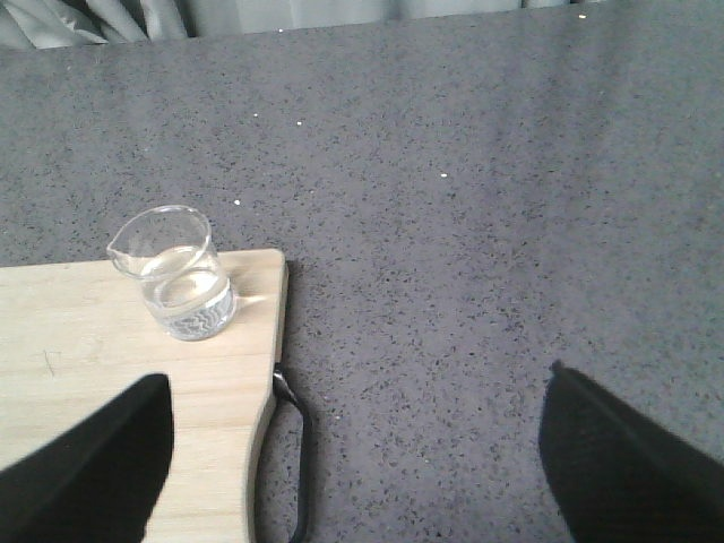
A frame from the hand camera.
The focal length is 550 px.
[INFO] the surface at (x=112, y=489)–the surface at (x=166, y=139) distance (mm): 425
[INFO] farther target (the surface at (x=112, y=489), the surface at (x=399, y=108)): surface at (x=399, y=108)
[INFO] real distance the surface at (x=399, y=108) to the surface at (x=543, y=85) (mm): 124
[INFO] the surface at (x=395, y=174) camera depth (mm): 415
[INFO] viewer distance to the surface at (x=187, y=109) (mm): 498
